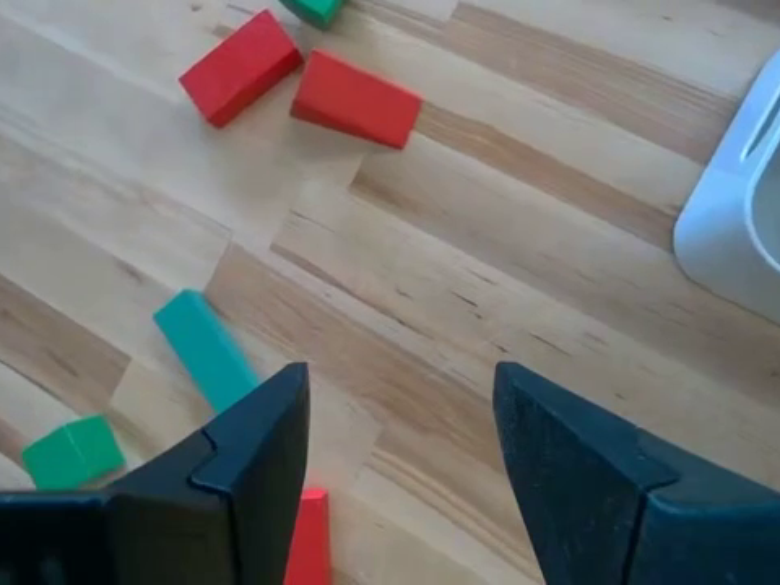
[request] Moving the green cube @ (75, 455) toward the red block @ (255, 57): is that a move to the left or to the right in this view?
[reply] Right
[request] Is the red block @ (255, 57) narrower than 70 mm or not?
[reply] Yep
[request] Up or down: where is the green cube @ (75, 455) in the image relative to the red block @ (255, 57)?
[reply] Down
